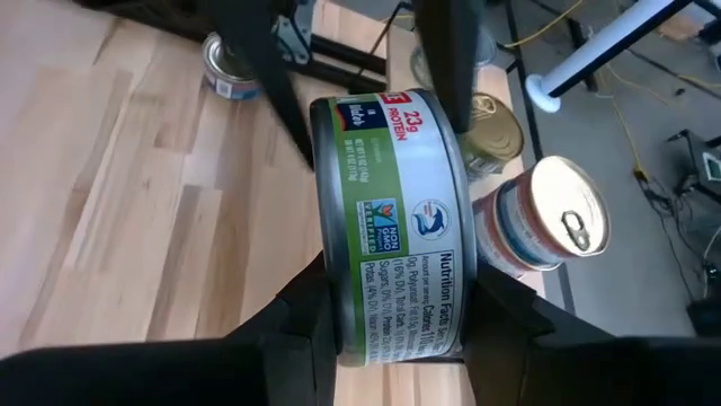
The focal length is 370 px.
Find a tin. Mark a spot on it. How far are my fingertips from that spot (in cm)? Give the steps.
Where the fingertips would meet: pixel (403, 265), depth ≈ 10.9 cm
Tin: pixel (394, 202), depth ≈ 8.3 cm
Ahead = object depth − fingertip depth = 8.3 − 10.9 = -2.6 cm
Right of the fingertips ≈ -0.4 cm
Down from the fingertips ≈ -1.9 cm
Total distance = √(ahead² + right² + down²) = √((-2.6)² + (-0.4)² + (-1.9)²) = 3.2 cm
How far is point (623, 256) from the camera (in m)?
2.159
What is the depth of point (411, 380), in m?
0.462
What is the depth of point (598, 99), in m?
2.764
